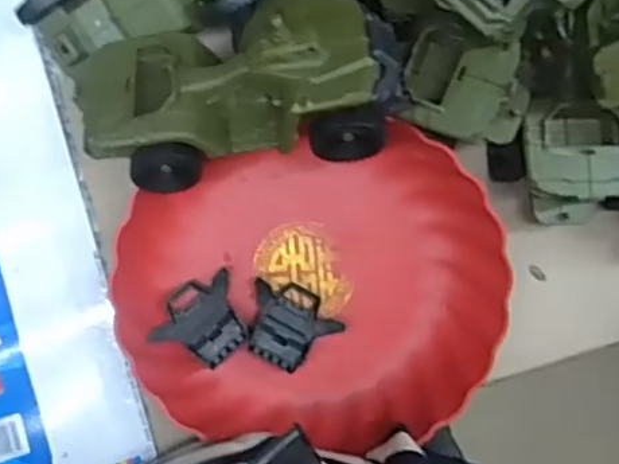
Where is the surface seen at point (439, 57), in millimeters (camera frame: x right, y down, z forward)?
(84, -117, 510)

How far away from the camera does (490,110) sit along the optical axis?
1.559 ft

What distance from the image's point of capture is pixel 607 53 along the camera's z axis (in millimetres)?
466

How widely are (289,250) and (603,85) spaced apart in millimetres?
224

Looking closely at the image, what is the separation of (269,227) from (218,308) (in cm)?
6.7

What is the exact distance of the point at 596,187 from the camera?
52.0 cm

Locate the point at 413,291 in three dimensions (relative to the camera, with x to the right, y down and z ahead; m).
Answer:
(0.069, 0.039, 0.543)

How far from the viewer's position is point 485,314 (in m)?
0.527

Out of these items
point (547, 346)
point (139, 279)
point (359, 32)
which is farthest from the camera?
point (547, 346)

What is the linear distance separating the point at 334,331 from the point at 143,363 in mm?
134

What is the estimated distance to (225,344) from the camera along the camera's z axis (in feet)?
1.709

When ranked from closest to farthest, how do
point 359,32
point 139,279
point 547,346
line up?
1. point 359,32
2. point 139,279
3. point 547,346

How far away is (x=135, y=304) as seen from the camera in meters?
0.497

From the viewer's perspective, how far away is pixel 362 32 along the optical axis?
423 millimetres

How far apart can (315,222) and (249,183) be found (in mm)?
54

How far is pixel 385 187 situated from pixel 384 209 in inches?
0.60

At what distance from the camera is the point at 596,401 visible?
4.908ft

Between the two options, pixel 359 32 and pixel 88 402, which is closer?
pixel 359 32

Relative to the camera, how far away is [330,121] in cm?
43.3

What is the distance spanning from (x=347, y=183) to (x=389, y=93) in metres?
0.128

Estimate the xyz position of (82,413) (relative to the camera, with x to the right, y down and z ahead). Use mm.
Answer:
(-159, 125, 525)

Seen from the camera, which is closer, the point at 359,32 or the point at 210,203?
the point at 359,32
